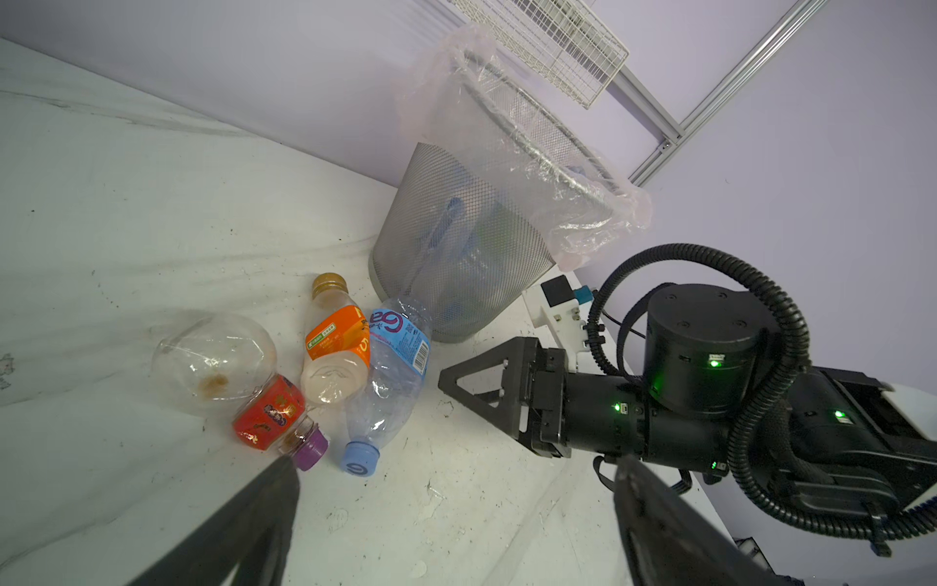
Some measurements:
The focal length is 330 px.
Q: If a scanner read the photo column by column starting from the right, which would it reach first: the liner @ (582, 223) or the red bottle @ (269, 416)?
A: the liner
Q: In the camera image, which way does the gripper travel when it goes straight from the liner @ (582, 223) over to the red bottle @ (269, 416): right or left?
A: left
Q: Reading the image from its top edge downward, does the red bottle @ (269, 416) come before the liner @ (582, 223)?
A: no
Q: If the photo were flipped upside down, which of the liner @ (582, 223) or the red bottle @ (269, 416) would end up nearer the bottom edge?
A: the liner
